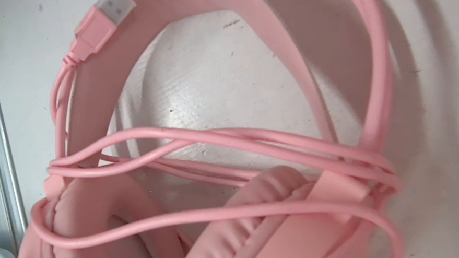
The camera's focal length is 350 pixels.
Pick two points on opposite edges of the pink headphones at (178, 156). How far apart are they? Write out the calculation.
Real size ~ 17.1 cm
Edge pixels: (55, 132), (385, 199)
Size in the image = sqrt((385 - 55)**2 + (199 - 132)**2) = 337 px
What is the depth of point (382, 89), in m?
0.132
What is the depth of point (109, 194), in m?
0.173
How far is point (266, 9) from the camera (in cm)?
15.0
